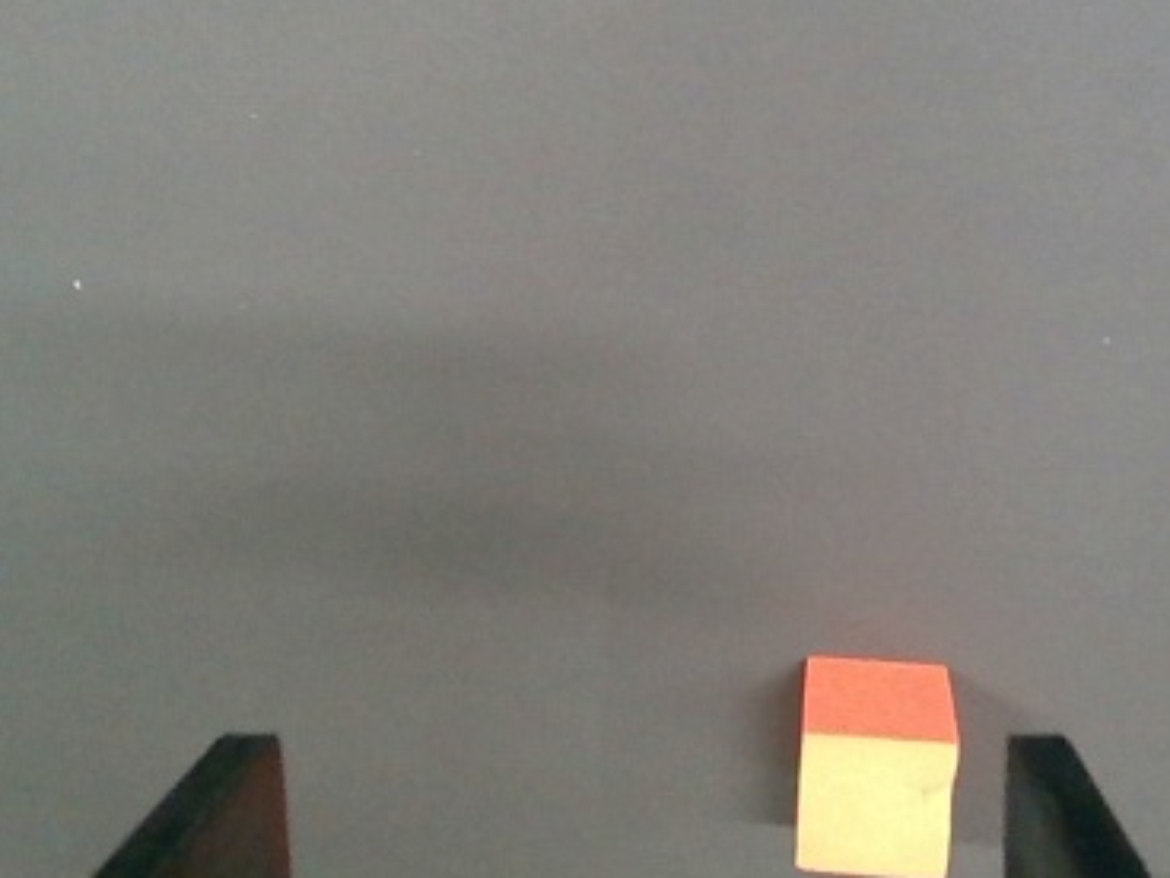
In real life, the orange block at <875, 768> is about 0.08 metres long.
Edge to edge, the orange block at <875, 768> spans 0.06 metres.
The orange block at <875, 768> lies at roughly 0.47 metres from the camera.
